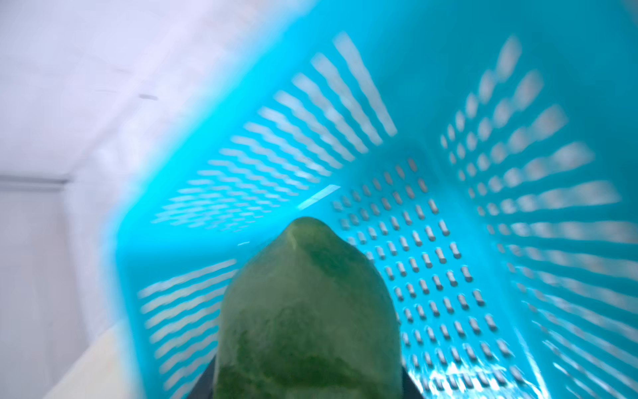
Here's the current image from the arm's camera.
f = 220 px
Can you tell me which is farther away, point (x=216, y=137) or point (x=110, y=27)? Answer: point (x=110, y=27)
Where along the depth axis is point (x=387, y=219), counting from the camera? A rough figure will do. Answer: 174 mm
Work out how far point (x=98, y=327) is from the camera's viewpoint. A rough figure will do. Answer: 477 mm
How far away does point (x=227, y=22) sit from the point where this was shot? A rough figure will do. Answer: 249 mm
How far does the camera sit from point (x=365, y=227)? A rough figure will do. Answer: 183 mm
